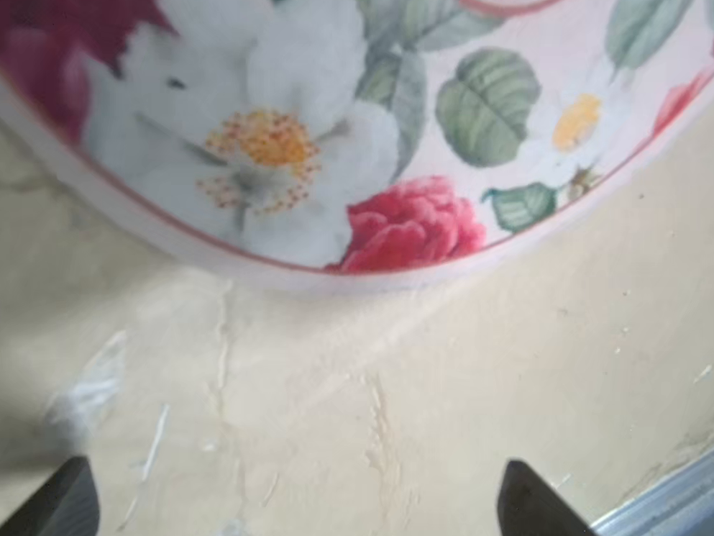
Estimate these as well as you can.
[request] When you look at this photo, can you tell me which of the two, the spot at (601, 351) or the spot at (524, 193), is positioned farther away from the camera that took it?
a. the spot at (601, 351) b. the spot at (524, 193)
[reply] a
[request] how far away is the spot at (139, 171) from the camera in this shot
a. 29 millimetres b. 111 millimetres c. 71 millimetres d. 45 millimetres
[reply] c
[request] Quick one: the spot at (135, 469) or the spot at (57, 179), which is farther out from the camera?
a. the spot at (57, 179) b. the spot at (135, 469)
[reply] b
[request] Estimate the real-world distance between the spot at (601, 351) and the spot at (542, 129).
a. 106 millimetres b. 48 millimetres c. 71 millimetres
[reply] a
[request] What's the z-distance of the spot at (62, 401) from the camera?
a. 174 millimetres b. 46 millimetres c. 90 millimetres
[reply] c
